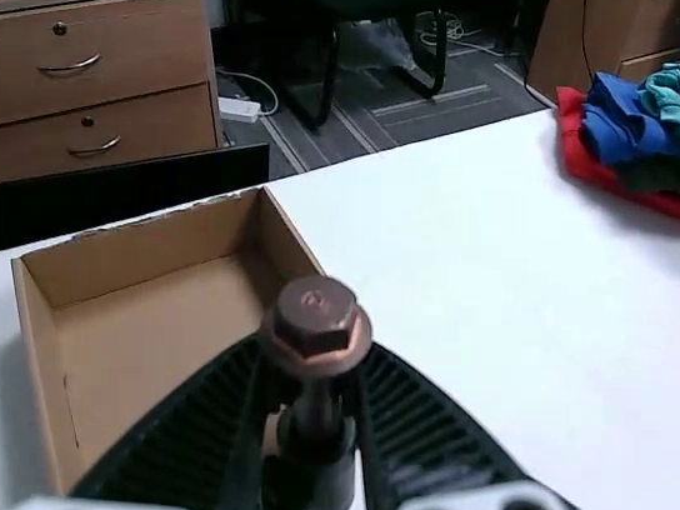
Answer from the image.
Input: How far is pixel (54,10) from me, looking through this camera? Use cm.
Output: 122.8 cm
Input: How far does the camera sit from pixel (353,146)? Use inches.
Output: 84.5 in
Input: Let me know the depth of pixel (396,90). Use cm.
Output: 250.9 cm
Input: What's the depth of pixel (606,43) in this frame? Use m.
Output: 2.144 m
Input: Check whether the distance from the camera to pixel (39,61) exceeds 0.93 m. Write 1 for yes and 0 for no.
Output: 1
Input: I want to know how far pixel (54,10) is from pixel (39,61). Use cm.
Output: 12.3 cm
